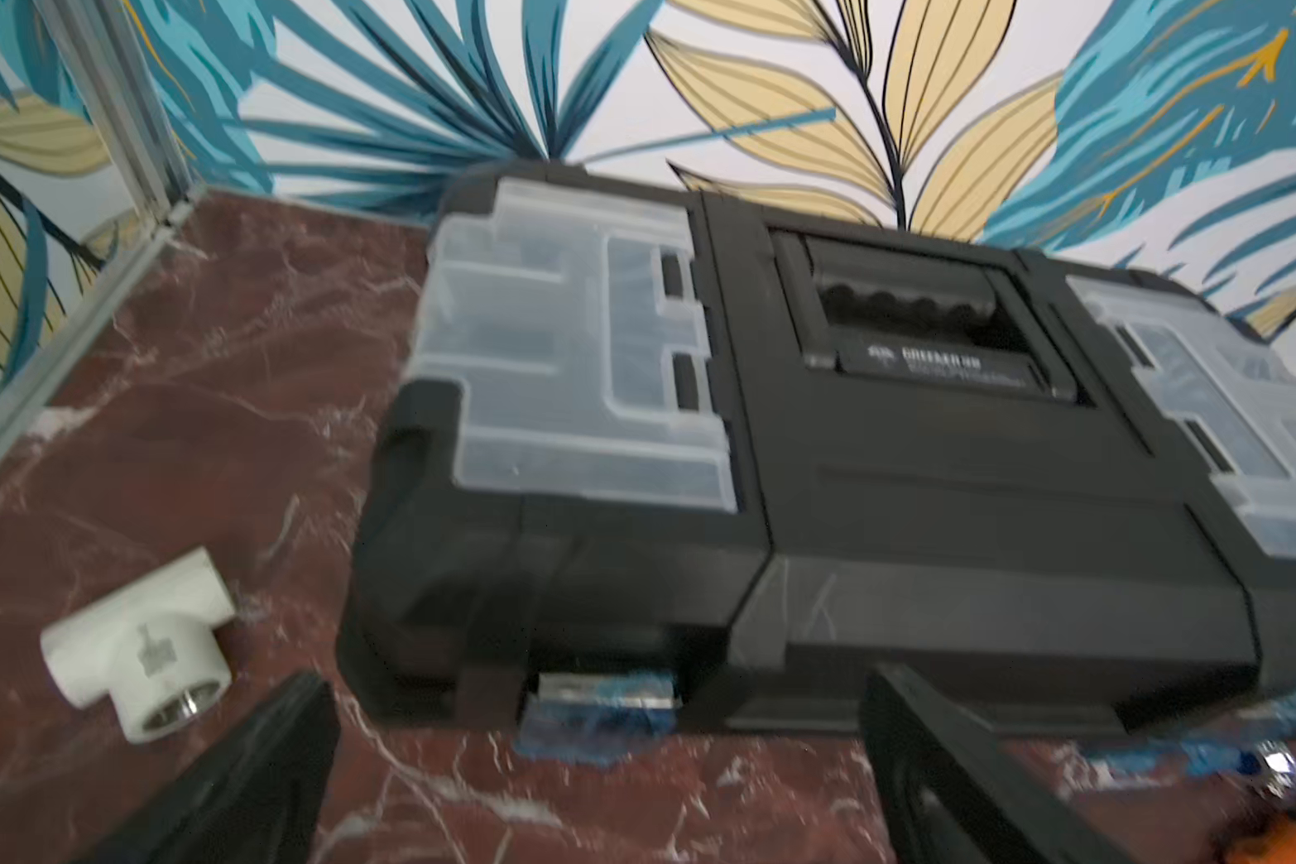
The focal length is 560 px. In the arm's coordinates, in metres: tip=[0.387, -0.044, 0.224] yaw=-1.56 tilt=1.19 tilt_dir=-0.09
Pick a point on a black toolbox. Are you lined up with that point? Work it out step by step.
Black toolbox: at (880, 481)
Where the gripper would land, going straight down: (485, 808)
Gap right in the image ≈ 0.098 m
Gap up in the image ≈ 0.066 m
Image right, in the arm's axes = (cos(yaw), sin(yaw)) = (cos(-1.56), sin(-1.56)) = (0.011, -1.000)
Image up, in the arm's axes = (-sin(yaw), cos(yaw)) = (1.000, 0.011)
Move = gap right · image right + gap up · image up = 0.098 · (0.011, -1.000) + 0.066 · (1.000, 0.011) = (0.067, -0.097) m
Goal = tip + move = (0.387, -0.044) + (0.067, -0.097) = (0.454, -0.141) m
Distance to move = √(0.067² + (-0.097)²) = 0.118 m
Lined up (within 0.02 m)? 0.118 ≥ 0.02, so no
